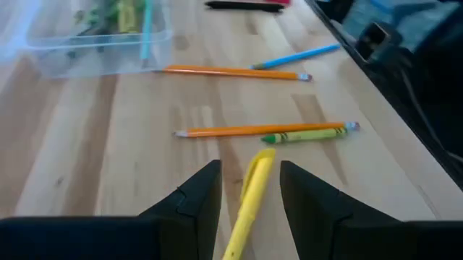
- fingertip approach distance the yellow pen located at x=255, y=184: 56 mm.
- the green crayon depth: 226 mm.
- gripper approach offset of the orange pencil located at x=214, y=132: 97 mm.
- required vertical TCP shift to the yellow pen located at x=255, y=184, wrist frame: Down 42 mm.
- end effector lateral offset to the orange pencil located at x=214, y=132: Left 27 mm.
